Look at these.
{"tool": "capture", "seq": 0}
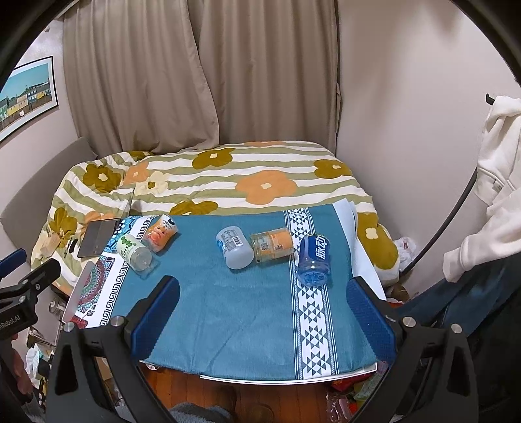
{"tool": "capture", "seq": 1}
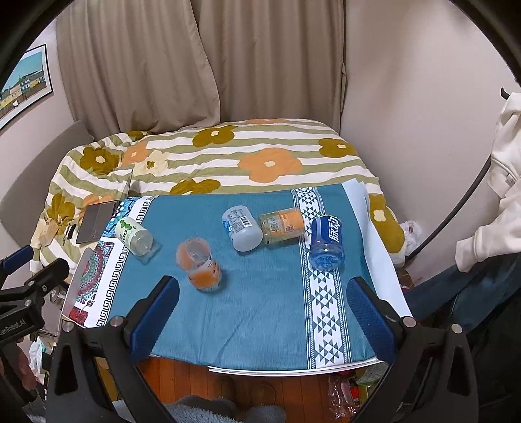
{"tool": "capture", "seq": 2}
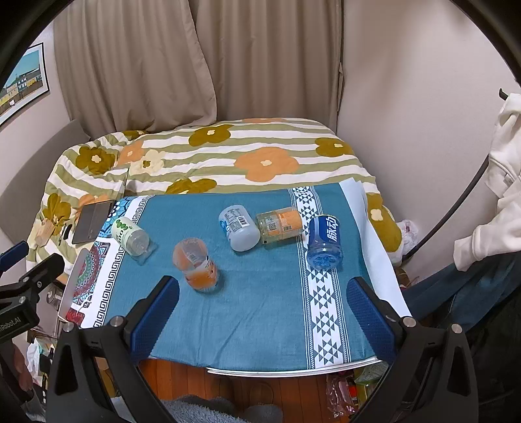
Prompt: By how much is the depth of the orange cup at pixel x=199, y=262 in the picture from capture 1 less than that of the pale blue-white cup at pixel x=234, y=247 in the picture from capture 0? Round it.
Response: 10 cm

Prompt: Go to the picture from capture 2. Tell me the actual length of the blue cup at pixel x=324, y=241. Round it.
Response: 10 cm

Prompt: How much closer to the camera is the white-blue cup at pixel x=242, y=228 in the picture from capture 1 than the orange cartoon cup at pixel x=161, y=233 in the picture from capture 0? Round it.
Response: 8 cm

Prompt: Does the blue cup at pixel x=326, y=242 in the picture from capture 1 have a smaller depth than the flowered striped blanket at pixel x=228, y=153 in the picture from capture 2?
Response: Yes

